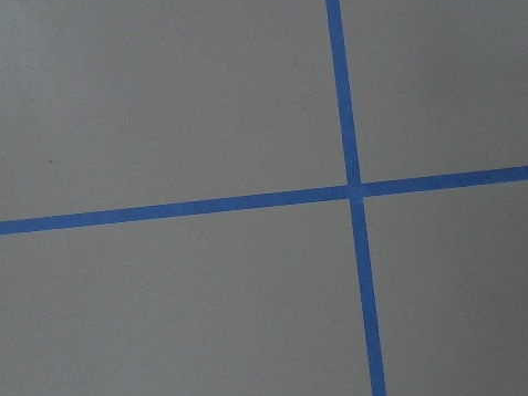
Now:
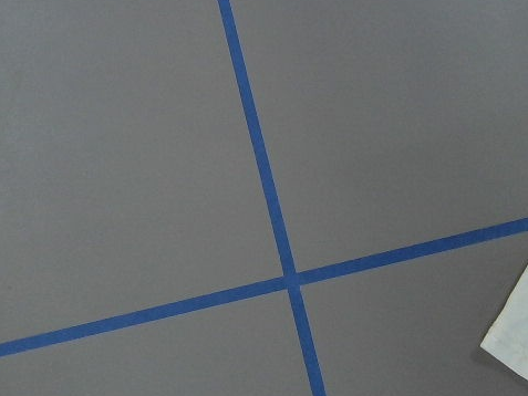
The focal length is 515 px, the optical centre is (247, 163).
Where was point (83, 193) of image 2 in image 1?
[140, 71]
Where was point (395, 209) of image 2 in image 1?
[479, 129]
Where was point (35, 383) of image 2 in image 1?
[76, 261]
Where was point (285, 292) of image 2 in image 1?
[346, 201]
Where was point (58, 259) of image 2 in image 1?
[107, 138]
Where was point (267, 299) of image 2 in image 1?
[326, 206]
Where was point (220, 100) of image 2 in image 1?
out of view
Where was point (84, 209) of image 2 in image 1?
[140, 89]
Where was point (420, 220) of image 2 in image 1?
[503, 144]
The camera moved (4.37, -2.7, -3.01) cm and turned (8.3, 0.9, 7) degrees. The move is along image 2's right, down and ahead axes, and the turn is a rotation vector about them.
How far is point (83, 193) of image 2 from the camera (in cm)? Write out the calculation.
Match in image 1: (140, 71)
Lens distortion: small
Without the rotation = (140, 71) rotated by (-8.3, -0.9, -7) degrees = (127, 160)
Disparity in x = 127 - 83 = 44 px
Pixels from centre = 127 - 247 = -120 px
Depth = (focal length × move right - pixels from centre × move ahead) / disparity = (515 × 4.37 - (-120) × (-3.01)) / 44 = (2250.55 - 361.2) / 44 = 1889.35 / 44 = 42.9 cm
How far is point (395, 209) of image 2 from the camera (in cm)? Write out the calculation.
Match in image 1: (479, 129)
Lens distortion: small
Without the rotation = (479, 129) rotated by (-8.3, -0.9, -7) degrees = (467, 176)
Disparity in x = 467 - 395 = 72 px
Pixels from centre = 467 - 247 = 220 px
Depth = (focal length × move right - pixels from centre × move ahead) / disparity = (515 × 4.37 - 220 × (-3.01)) / 72 = (2250.55 - (-662.2)) / 72 = 2912.75 / 72 = 40.5 cm
